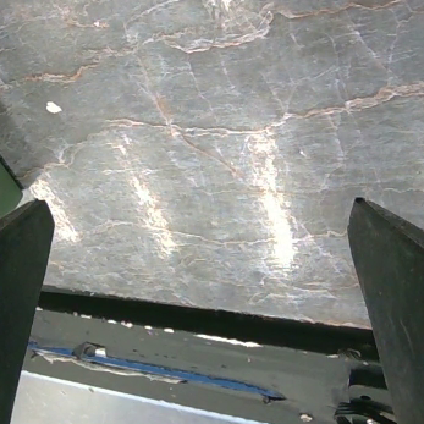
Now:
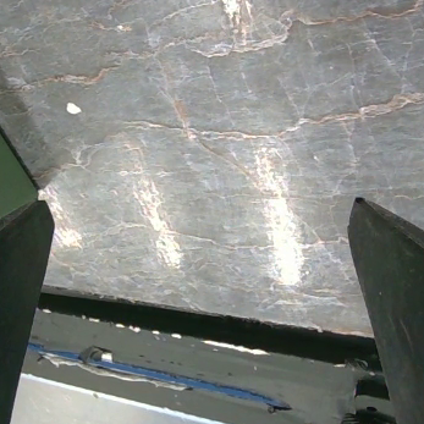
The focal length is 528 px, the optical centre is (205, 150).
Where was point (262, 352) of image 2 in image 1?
[255, 344]
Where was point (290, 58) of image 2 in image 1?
[272, 52]
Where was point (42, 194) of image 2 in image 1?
[25, 194]
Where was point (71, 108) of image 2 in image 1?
[51, 107]
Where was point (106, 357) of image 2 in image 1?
[100, 352]
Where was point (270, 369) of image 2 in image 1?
[264, 361]
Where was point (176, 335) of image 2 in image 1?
[168, 329]
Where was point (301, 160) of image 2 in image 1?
[287, 155]
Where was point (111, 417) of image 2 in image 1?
[108, 410]
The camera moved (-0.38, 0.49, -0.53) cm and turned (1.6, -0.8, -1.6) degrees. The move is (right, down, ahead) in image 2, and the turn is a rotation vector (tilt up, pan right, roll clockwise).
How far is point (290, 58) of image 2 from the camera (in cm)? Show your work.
Same point in image 1: (272, 52)
Lens distortion: small
With the camera's turn undone = (272, 52) rotated by (-1.6, 0.8, 1.6) degrees = (282, 69)
Parallax in y = 69 - 58 = 11 px
Pixels from centre = 69 - 150 = -81 px
Depth = (focal length · move down - pixels from centre · move ahead) / parallax = (528 · 0.49 - (-81) · (-0.53)) / 11 = (258.72 - 42.93) / 11 = 215.79 / 11 = 19.6 cm
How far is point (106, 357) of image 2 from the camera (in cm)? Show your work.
Same point in image 1: (100, 352)
Lens distortion: small
With the camera's turn undone = (100, 352) rotated by (-1.6, 0.8, 1.6) degrees = (101, 366)
Parallax in y = 366 - 357 = 9 px, too small to triangulate
Estimated depth ≈ 40.8 cm
